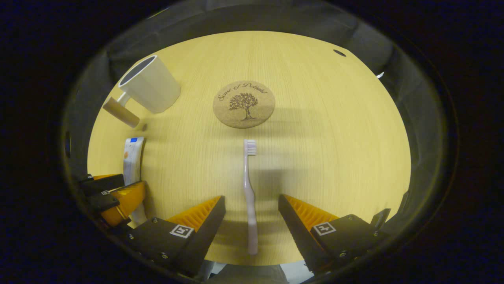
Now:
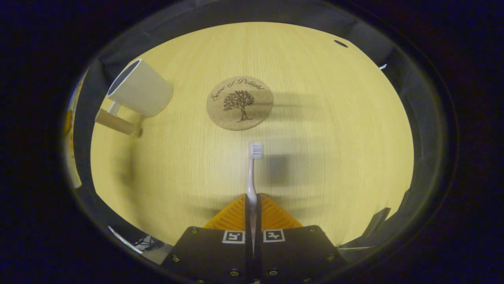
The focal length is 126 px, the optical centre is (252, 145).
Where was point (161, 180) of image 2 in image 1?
[161, 174]
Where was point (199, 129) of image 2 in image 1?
[204, 126]
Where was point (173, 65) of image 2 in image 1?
[182, 66]
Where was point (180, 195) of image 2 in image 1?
[180, 189]
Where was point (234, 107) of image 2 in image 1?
[239, 107]
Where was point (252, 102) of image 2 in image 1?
[256, 104]
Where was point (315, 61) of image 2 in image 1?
[314, 69]
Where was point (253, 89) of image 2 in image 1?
[257, 92]
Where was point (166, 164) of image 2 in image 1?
[168, 158]
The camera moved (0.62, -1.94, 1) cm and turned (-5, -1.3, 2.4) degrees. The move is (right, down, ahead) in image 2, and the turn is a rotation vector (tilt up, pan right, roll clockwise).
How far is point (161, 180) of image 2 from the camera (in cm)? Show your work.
In image 1: (161, 174)
Lens distortion: too large to triangulate
Depth ~ 15.7 cm
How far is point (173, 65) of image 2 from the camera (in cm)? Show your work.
In image 1: (182, 66)
Lens distortion: too large to triangulate
Depth ~ 20.1 cm
